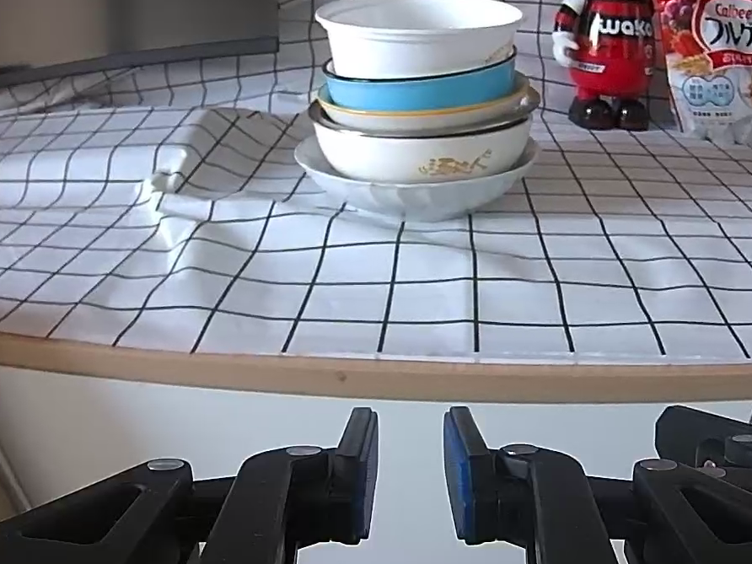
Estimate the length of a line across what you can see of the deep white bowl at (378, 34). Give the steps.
Real size ≈ 12.3 cm
Opposite edges: (329, 39), (515, 29)
Size in pixels = √((515 − 329)² + (39 − 29)²) = 186 px
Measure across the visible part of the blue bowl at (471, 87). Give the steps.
Real size ≈ 12.9 cm
Opposite edges: (327, 90), (515, 78)
Size in pixels = √((515 − 327)² + (90 − 78)²) = 188 px
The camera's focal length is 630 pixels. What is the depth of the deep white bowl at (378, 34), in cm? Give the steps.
Distance = focal length × real size ÷ size in pixels = 630 × 12.3 ÷ 186 = 41.7 cm
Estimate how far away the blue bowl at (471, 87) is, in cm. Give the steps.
Distance = focal length × real size ÷ size in pixels = 630 × 12.9 ÷ 188 = 43.2 cm
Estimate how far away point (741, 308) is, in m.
0.330
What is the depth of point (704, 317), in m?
0.324
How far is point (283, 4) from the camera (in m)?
0.727
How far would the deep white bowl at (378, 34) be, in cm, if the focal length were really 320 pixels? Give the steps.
Distance = focal length × real size ÷ size in pixels = 320 × 12.3 ÷ 186 = 21.2 cm
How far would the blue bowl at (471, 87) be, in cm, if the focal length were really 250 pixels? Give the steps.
Distance = focal length × real size ÷ size in pixels = 250 × 12.9 ÷ 188 = 17.2 cm
